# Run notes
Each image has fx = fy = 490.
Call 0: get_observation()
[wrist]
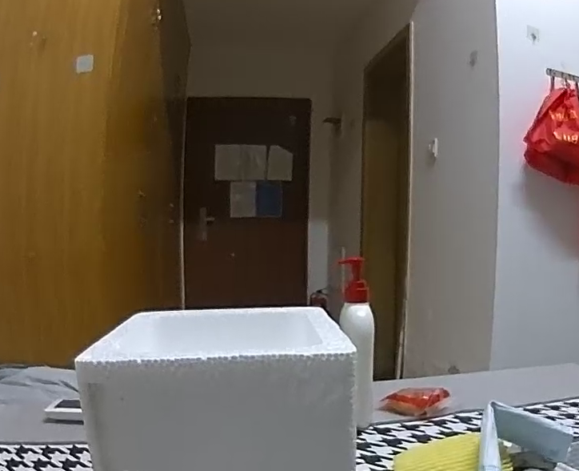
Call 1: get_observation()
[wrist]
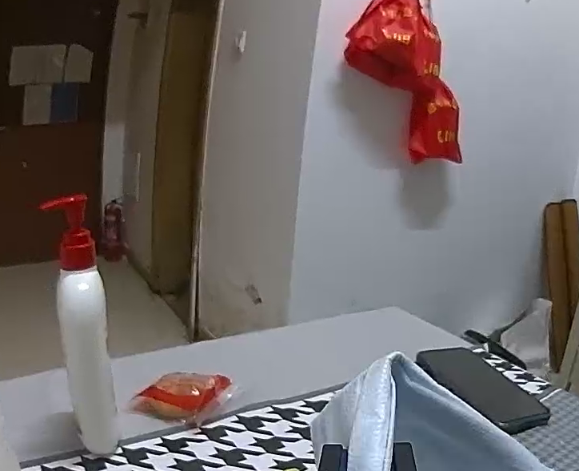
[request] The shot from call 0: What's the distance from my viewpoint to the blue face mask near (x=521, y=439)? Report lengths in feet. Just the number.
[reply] 1.3
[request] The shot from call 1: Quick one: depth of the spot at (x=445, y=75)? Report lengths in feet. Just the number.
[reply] 5.4
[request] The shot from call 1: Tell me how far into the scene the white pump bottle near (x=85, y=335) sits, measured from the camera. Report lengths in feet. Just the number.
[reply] 1.1
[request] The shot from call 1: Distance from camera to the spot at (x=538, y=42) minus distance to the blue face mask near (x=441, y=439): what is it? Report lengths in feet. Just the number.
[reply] 5.7
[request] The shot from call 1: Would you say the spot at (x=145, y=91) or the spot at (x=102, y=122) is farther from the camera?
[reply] spot at (x=102, y=122)
